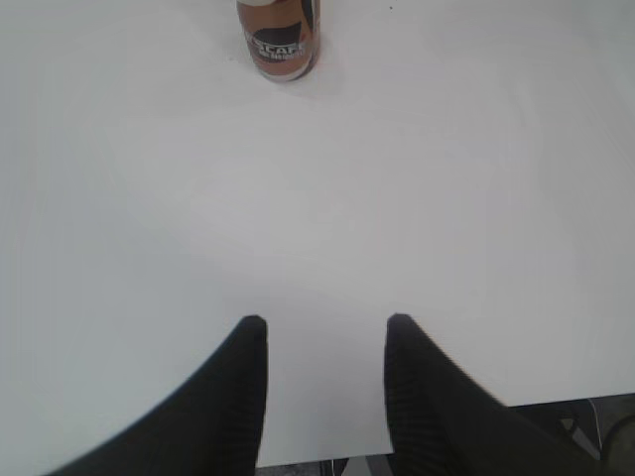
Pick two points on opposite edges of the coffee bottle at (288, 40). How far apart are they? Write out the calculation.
Real size ≈ 5.3 cm
Endpoints: (246, 40), (318, 40)
Size in pixels = 318 - 246 = 72 px
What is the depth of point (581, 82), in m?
0.40
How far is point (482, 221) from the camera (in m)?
0.39
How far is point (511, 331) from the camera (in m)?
0.38
